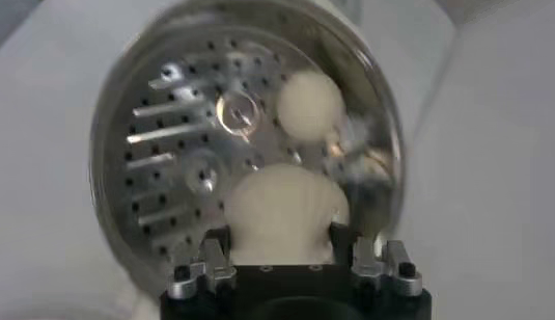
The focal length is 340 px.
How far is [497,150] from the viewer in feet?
1.754

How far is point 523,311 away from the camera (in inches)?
15.57

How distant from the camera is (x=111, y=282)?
0.427m

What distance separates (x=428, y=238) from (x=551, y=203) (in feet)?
0.534

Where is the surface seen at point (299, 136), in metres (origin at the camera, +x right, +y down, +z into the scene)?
(0.023, -0.025, 0.374)

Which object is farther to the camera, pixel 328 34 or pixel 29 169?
pixel 29 169

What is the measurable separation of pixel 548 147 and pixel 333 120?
33.2 centimetres

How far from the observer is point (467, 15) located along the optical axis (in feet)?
2.530

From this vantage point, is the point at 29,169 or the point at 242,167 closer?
the point at 242,167

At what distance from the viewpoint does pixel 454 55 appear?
72.6cm

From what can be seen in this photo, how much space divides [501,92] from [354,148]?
363 millimetres

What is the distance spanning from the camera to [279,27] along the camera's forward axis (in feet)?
1.173

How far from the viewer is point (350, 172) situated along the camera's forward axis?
15.67 inches

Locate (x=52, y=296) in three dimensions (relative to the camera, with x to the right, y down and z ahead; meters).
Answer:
(-0.269, 0.163, 0.398)

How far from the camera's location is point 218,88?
0.350 m

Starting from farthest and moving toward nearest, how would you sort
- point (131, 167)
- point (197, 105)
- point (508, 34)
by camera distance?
point (508, 34) > point (197, 105) > point (131, 167)

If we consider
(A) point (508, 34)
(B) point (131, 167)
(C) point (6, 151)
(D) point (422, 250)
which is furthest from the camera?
(A) point (508, 34)

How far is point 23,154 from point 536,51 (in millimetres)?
782

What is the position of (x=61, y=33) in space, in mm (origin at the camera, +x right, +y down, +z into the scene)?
(-272, -159, 416)

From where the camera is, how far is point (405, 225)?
584 mm

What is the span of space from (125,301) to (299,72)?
0.360m

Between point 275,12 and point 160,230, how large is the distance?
23.5cm
